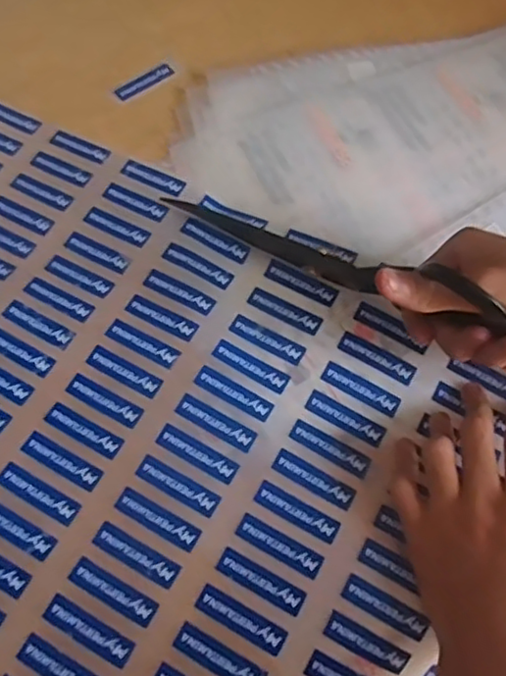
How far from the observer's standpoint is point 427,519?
347 mm

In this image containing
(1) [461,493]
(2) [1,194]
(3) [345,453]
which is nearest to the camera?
(1) [461,493]

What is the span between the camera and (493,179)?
1.478 feet

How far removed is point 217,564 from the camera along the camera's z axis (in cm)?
36.0

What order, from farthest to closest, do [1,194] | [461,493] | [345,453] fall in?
[1,194] > [345,453] > [461,493]

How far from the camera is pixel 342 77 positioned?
0.490 metres

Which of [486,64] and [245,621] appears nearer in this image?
[245,621]

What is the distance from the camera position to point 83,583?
0.354 m

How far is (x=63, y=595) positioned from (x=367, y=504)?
0.560 feet

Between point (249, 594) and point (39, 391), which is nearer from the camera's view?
point (249, 594)

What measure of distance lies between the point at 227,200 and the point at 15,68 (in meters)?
0.214

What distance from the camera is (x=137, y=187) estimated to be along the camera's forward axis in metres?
0.454

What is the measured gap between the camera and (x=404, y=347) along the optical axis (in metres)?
0.407

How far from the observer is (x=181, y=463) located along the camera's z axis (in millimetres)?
379

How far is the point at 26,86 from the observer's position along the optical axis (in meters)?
0.502

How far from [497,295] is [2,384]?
0.941 ft

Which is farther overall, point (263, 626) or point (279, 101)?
point (279, 101)

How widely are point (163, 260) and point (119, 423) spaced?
0.111 m

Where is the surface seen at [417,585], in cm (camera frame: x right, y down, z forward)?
(8.9, 13.3, 35.5)

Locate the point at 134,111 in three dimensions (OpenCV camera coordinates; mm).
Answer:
(-90, -173, 492)

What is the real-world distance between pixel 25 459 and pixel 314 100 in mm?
320

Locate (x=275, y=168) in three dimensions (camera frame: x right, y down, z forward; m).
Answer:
(0.016, -0.121, 0.458)

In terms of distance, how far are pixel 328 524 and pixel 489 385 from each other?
5.24 inches
